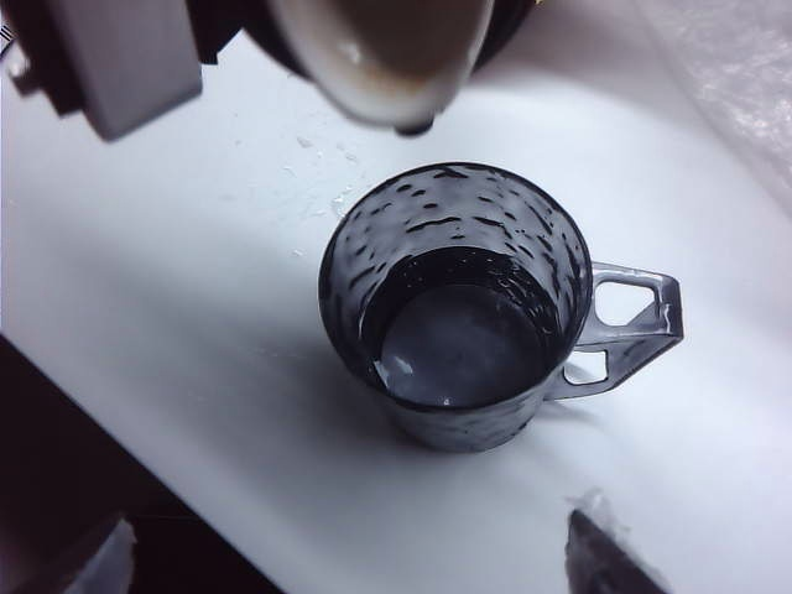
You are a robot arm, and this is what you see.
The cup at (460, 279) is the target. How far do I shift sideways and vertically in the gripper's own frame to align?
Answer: You'd move 0.031 m right and 0.039 m down.
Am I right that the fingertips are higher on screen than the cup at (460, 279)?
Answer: No.
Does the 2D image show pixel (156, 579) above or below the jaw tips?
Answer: Pixel (156, 579) appears below the jaw tips in the 2D image.
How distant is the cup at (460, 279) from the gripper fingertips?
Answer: Around 0.157 m to the cup at (460, 279).
